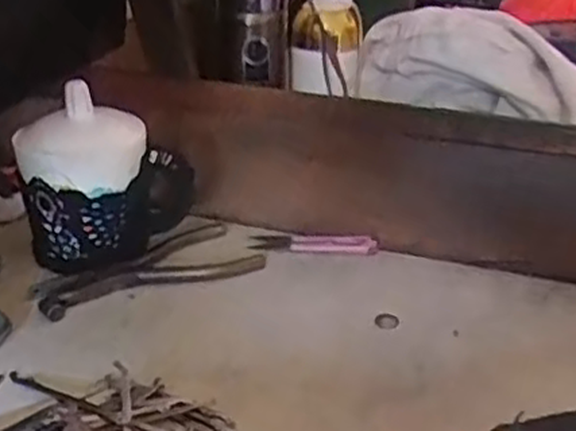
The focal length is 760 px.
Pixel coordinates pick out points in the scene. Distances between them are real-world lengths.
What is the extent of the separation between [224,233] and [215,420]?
0.729 feet

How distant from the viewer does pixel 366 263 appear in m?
0.580

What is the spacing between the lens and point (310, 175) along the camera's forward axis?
0.632m

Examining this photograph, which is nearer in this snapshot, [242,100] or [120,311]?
[120,311]

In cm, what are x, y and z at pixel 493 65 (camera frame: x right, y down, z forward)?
(18.2, -13.4, 66.8)

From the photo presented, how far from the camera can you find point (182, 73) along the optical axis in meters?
0.641

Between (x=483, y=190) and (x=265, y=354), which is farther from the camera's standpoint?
(x=483, y=190)

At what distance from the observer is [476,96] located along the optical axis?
68.5 cm

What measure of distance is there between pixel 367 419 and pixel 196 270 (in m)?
0.192

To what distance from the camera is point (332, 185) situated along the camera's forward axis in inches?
24.76

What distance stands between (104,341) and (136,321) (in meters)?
0.029

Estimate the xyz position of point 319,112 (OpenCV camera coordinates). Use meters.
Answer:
(0.025, -0.082, 0.604)

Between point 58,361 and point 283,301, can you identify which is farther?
point 283,301

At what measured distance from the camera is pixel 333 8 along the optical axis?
0.742 m

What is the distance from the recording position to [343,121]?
0.596 meters

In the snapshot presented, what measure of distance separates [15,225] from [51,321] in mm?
161

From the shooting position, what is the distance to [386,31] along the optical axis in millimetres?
760

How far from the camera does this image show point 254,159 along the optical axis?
2.152 ft

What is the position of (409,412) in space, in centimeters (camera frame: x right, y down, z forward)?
(6.9, 11.2, 42.5)

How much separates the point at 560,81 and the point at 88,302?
45.0 cm

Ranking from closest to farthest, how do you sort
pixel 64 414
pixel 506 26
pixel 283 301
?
pixel 64 414 → pixel 283 301 → pixel 506 26

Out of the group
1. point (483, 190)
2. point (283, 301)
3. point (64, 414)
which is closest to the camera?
point (64, 414)
